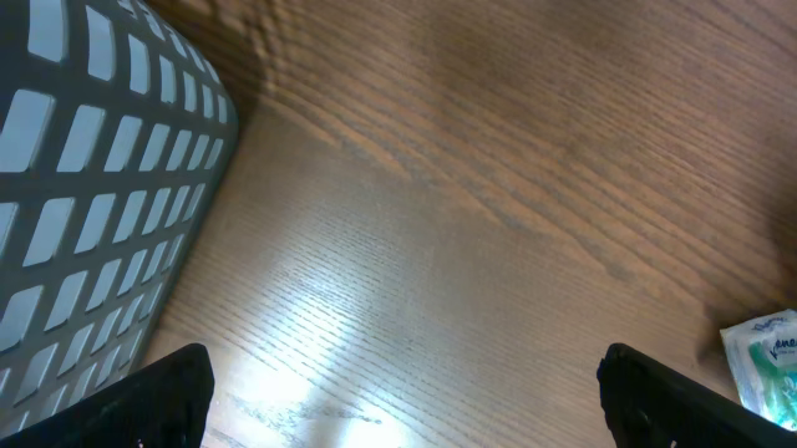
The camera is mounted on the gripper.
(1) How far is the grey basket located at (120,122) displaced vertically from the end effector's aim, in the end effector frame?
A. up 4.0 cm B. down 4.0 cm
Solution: A. up 4.0 cm
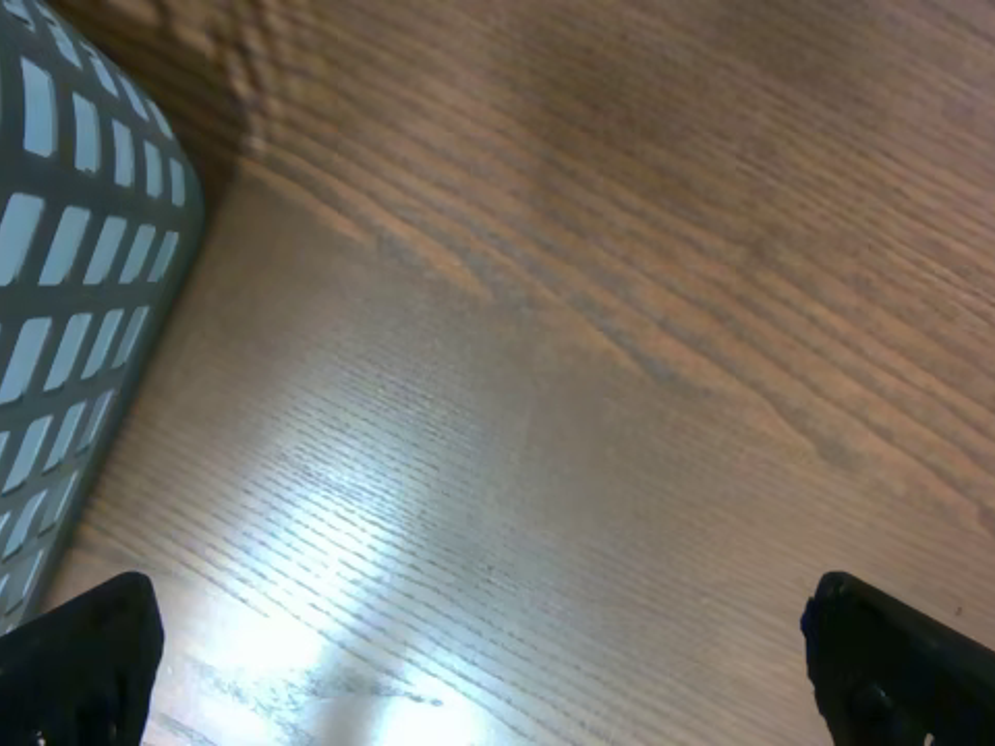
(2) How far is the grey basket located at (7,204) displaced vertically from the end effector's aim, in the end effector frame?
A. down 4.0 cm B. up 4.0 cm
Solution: B. up 4.0 cm
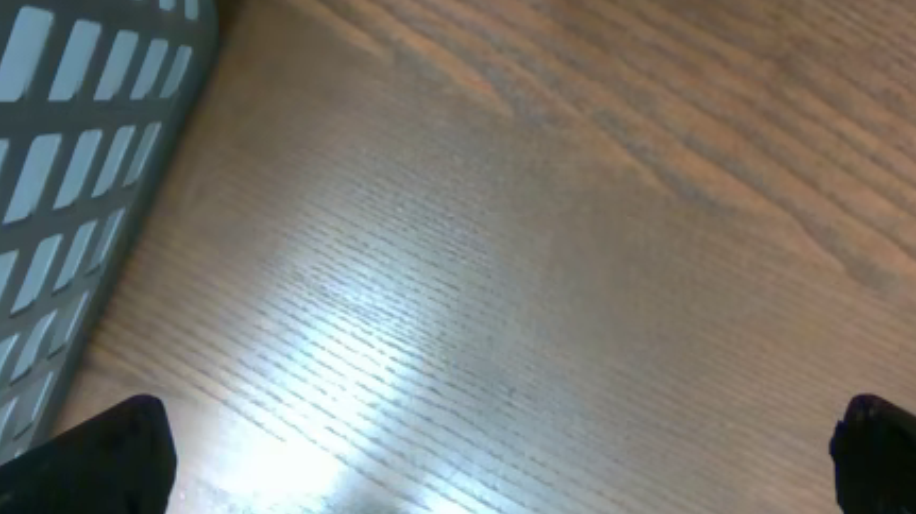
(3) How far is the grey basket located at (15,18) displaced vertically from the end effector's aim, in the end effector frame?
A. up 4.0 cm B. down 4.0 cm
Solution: A. up 4.0 cm
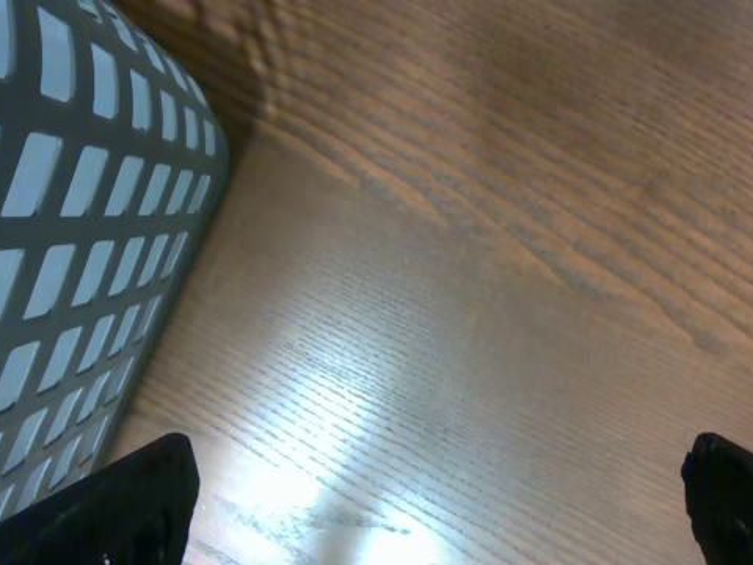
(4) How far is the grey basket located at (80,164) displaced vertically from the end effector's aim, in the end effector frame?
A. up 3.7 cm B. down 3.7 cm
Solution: A. up 3.7 cm
